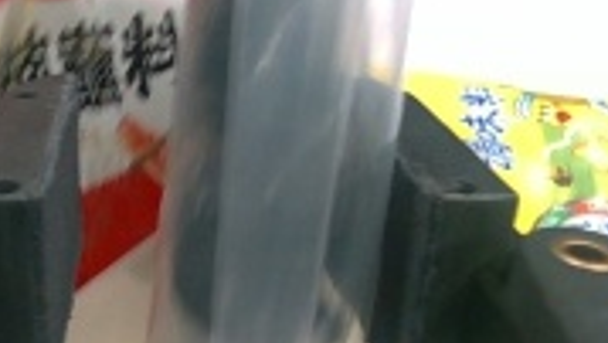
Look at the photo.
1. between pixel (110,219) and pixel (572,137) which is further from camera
pixel (572,137)
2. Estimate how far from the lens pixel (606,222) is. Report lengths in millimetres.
293
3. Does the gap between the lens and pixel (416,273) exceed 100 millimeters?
no
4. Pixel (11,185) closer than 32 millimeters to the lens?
no
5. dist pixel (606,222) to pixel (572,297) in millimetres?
234
